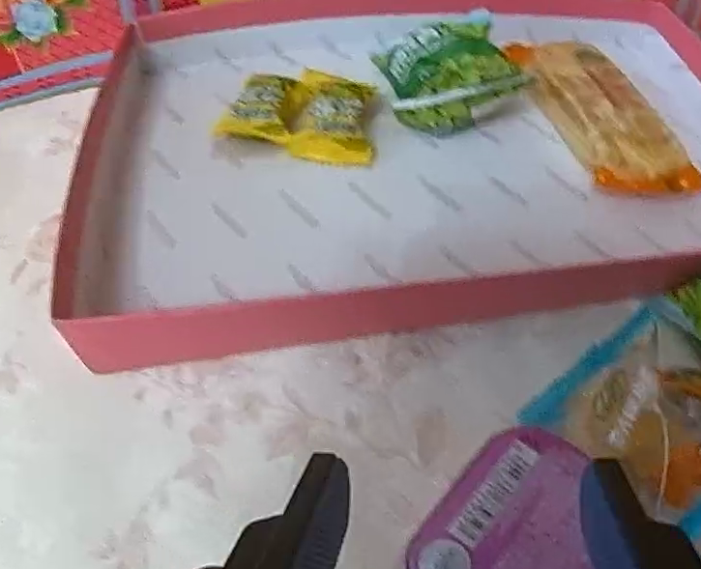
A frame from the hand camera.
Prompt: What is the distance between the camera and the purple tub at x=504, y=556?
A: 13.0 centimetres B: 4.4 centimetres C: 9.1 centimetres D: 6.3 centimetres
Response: A

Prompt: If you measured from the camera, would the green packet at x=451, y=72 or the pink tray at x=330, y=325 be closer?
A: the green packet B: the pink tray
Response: B

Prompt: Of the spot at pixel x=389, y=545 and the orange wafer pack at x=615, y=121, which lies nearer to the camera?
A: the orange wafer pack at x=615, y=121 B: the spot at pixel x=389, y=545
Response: B

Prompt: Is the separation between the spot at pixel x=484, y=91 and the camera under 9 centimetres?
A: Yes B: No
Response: B

